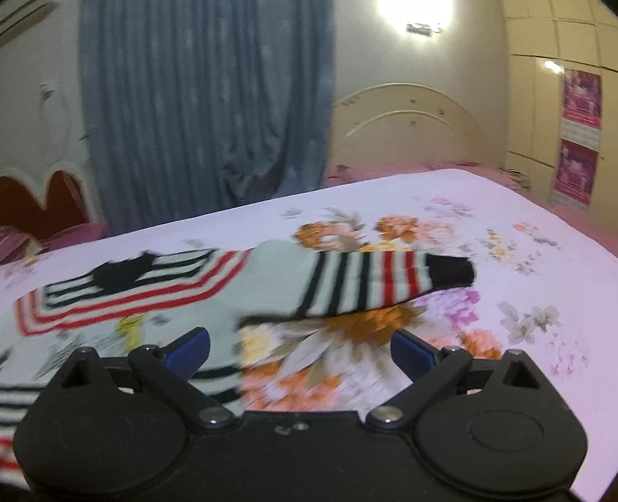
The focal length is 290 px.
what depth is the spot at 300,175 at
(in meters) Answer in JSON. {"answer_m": 1.6}
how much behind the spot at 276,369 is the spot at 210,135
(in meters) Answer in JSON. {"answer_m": 1.2}
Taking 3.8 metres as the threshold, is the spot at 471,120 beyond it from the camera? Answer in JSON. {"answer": false}
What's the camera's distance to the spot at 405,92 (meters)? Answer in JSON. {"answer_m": 1.6}
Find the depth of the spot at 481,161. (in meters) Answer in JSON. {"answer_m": 1.9}
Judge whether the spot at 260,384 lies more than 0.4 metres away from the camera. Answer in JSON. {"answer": false}
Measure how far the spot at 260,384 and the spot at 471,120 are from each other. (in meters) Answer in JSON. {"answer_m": 2.2}
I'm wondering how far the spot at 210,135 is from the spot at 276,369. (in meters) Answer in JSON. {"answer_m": 1.5}
